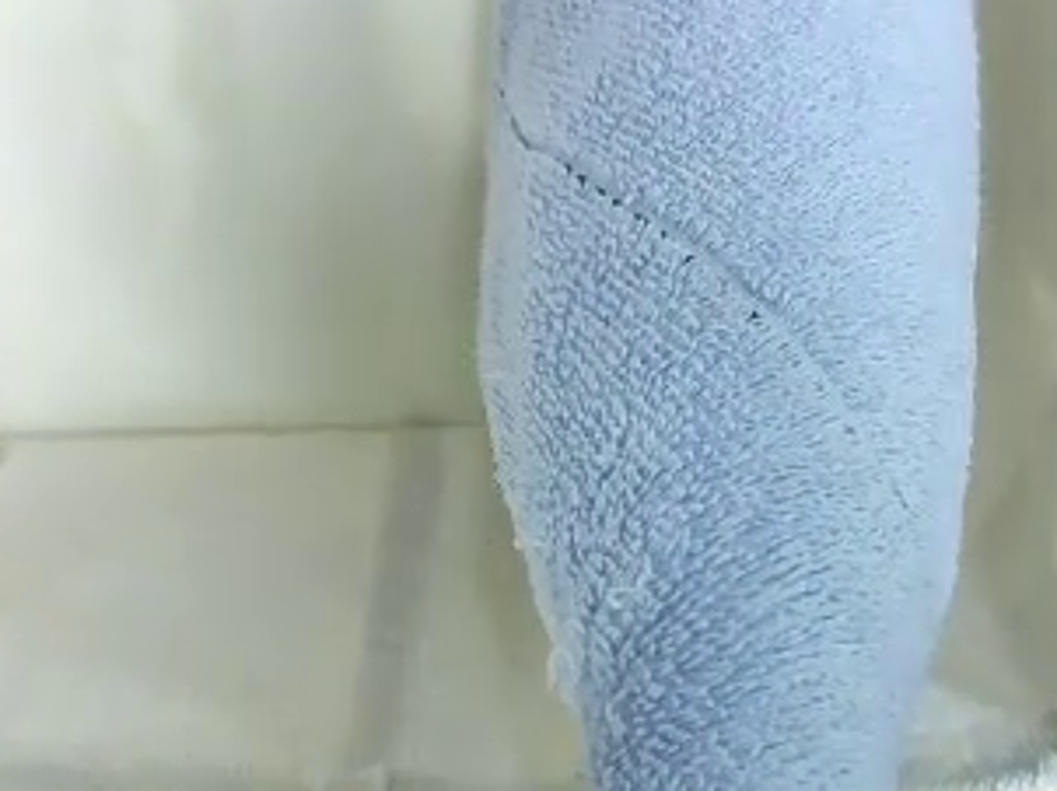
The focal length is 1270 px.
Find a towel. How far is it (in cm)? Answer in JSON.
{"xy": [729, 176], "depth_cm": 12.1}
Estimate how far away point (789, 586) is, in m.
0.11
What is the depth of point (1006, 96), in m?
0.26
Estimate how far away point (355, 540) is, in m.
0.28
